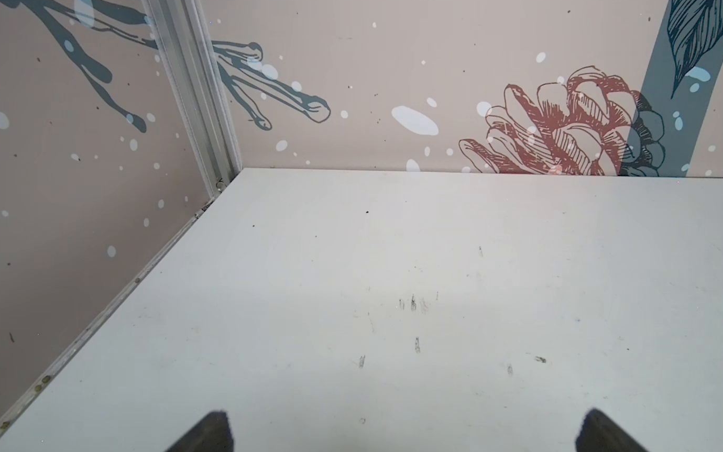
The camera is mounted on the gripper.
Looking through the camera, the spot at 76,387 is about 25 centimeters away.
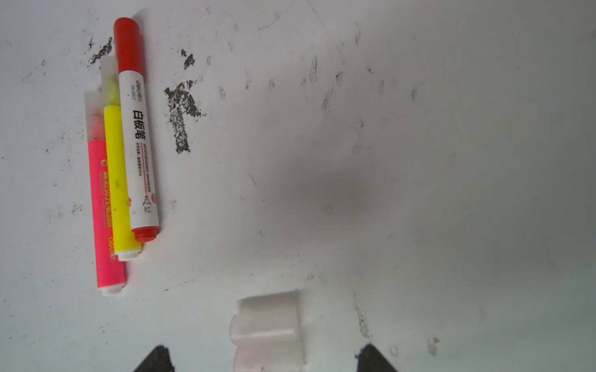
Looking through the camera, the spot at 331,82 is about 16 centimeters away.
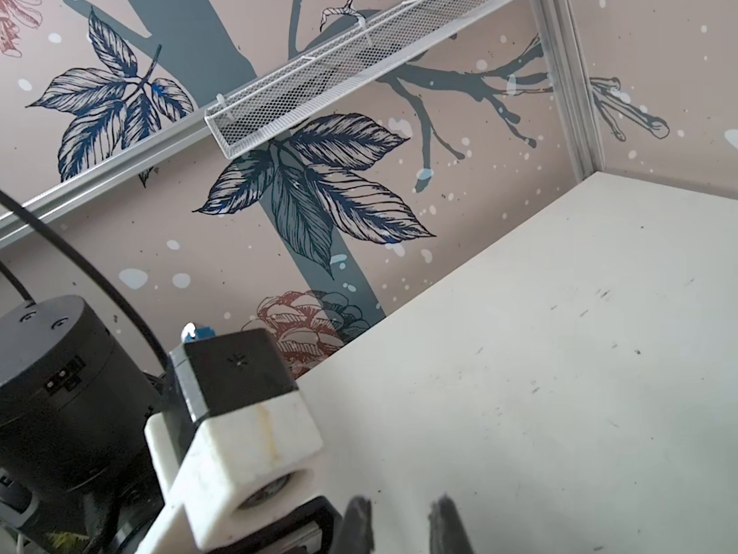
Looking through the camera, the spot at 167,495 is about 13 centimeters away.
